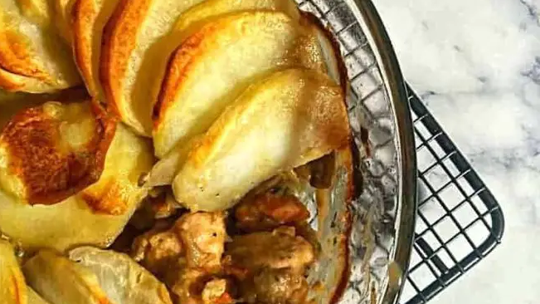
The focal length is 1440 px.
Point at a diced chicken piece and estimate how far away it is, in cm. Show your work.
Location: (271, 250)
Edge pixels: (228, 249), (313, 251)
Size in pixels = sqrt((313 - 228)^2 + (251 - 249)^2) = 85 px
Actual size: about 2.5 cm
Distance = focal length * actual size / size in pixels = 1440 * 2.5 / 85 = 42.4 cm
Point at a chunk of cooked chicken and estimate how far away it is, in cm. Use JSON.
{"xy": [190, 267], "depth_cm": 42.5}
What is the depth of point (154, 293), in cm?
42.0
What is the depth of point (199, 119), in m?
0.41
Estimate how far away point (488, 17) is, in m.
0.52
